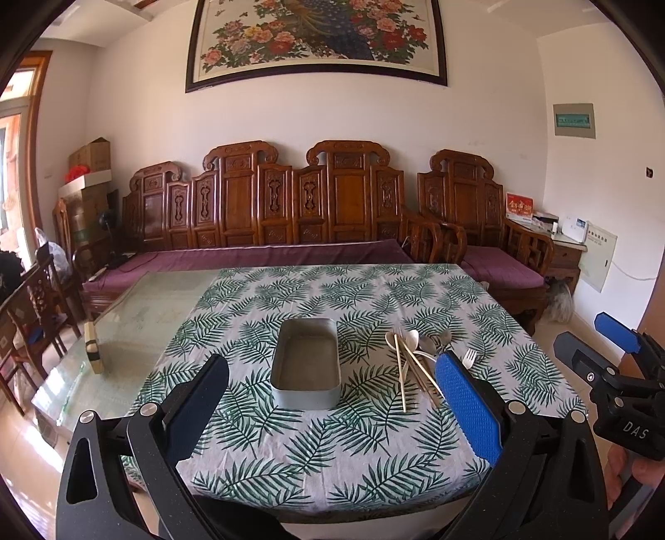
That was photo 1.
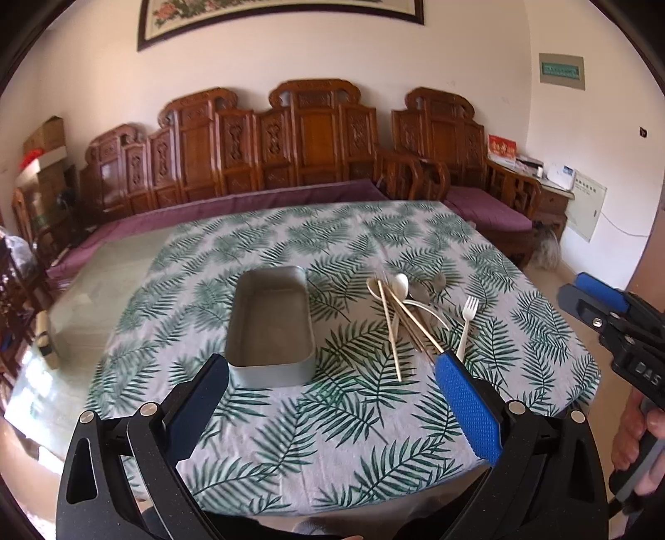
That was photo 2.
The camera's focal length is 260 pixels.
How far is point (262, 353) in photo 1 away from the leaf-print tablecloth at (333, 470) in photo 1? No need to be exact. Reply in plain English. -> Best guess: 306 millimeters.
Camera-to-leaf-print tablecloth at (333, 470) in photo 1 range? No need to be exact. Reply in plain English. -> Maybe 303 millimeters.
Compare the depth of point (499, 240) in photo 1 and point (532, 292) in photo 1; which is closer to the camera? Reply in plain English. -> Looks like point (532, 292) in photo 1.
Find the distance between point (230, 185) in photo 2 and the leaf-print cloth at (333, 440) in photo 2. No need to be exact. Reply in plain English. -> It comes to 1409 millimeters.
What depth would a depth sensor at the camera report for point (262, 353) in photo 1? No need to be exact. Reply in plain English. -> It's roughly 537 millimeters from the lens.
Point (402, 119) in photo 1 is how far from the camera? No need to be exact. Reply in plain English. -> It's roughly 1376 millimeters from the lens.
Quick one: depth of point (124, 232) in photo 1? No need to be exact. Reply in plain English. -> It's roughly 1491 millimeters from the lens.
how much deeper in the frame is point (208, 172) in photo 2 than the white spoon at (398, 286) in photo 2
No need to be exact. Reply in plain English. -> Roughly 785 millimeters.
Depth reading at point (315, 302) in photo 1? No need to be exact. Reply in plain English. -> Roughly 730 millimeters from the viewpoint.
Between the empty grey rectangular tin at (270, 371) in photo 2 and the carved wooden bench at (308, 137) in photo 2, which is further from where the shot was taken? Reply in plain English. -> The carved wooden bench, by depth.
